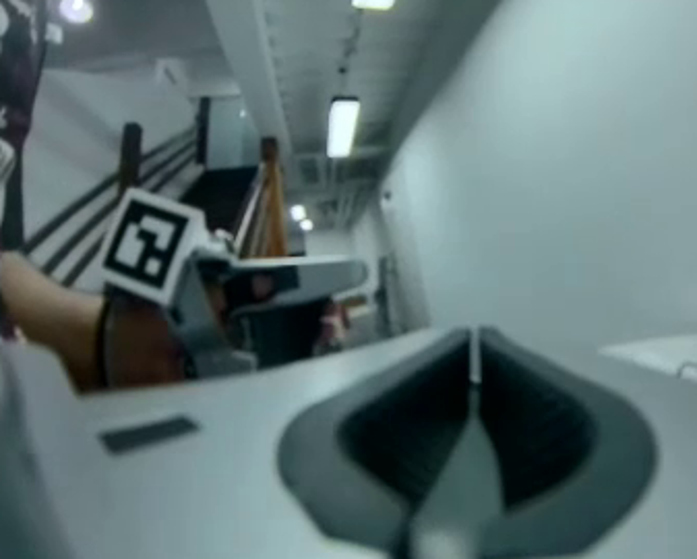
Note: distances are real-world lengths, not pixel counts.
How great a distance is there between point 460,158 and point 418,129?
80.2cm

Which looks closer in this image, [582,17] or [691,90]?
[691,90]

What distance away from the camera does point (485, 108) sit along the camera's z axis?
1247 mm

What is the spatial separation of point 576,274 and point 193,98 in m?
5.797

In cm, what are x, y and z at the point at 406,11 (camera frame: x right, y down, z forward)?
(22.4, -159.0, 142.5)

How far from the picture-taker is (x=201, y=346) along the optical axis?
0.229 metres

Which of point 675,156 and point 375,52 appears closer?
point 675,156

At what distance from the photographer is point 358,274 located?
270mm

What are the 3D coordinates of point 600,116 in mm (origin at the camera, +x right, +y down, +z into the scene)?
(718, -450, 611)

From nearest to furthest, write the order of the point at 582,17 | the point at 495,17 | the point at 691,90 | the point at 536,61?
the point at 691,90 < the point at 582,17 < the point at 536,61 < the point at 495,17

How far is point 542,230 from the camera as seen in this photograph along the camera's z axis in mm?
1052

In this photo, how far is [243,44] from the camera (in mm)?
1462

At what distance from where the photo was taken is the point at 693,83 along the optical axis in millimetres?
301

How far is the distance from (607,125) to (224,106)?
625.0 cm

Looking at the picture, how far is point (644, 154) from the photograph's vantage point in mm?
510

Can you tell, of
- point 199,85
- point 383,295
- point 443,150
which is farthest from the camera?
point 199,85

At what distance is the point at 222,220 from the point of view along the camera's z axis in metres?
3.957

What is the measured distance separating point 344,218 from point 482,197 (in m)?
4.763

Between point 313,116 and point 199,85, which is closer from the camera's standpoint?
point 313,116

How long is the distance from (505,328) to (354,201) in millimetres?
4059

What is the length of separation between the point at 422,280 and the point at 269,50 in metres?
2.219

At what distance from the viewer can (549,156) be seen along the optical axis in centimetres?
89.4

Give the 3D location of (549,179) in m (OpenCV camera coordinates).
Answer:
(0.720, -0.343, 0.930)
